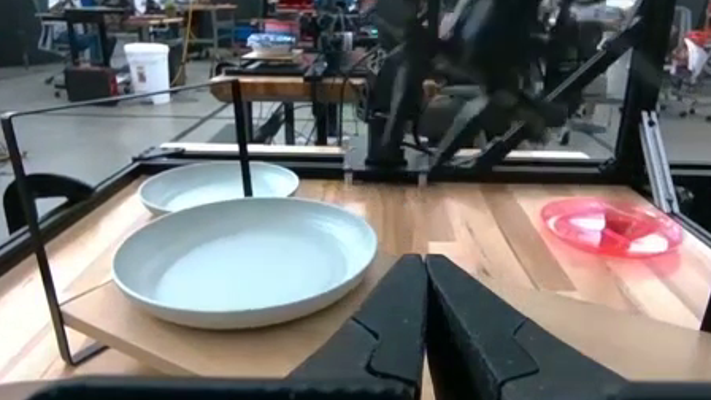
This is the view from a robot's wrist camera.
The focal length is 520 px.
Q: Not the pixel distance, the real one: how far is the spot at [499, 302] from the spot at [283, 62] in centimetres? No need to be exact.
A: Roughly 207 centimeters
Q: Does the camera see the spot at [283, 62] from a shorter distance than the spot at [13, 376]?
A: No
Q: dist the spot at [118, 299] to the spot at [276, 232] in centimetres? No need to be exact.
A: Roughly 13 centimeters
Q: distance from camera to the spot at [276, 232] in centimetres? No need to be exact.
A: Roughly 46 centimeters
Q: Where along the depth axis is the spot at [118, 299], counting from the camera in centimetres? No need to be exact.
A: Roughly 38 centimeters
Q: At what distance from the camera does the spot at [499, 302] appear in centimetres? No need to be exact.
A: Roughly 8 centimeters
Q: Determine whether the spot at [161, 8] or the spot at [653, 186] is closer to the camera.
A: The spot at [653, 186]
